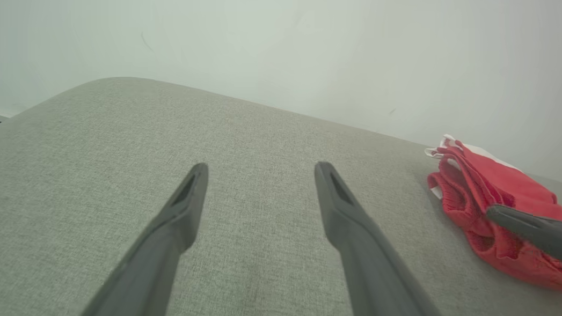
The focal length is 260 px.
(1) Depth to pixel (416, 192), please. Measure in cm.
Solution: The camera is 31.6 centimetres from pixel (416, 192).
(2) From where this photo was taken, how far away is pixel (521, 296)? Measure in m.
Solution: Maybe 0.227 metres.
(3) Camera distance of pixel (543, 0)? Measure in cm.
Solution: The depth is 50.5 centimetres.
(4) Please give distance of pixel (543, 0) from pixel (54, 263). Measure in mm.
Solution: Looks like 827 millimetres.
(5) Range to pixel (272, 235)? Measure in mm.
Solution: It's roughly 214 millimetres from the lens.
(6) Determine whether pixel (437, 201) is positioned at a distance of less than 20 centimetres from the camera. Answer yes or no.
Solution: no
